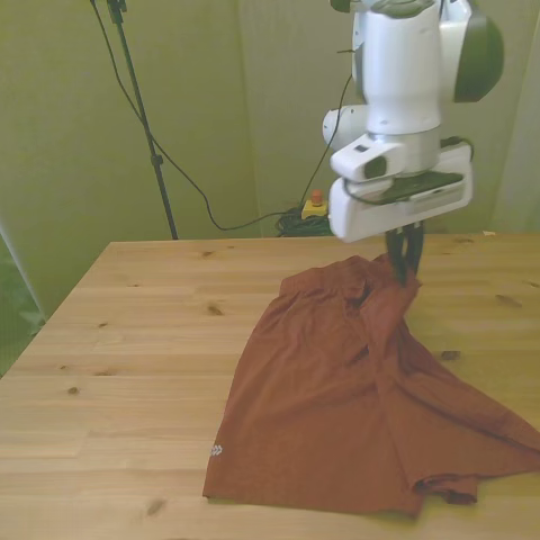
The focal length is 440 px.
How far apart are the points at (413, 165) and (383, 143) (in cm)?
4.4
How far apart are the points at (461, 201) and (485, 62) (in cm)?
17.0
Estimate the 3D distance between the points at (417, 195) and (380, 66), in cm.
16.6
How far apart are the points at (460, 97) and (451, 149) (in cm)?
6.3
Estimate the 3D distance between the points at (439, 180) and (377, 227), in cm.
10.2
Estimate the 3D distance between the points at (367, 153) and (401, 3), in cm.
15.1
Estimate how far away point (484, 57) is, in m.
0.507
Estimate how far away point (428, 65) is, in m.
0.456
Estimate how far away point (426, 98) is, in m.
0.475
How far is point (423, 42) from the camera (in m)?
0.444
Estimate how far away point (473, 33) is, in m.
0.509
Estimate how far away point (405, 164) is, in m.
0.503
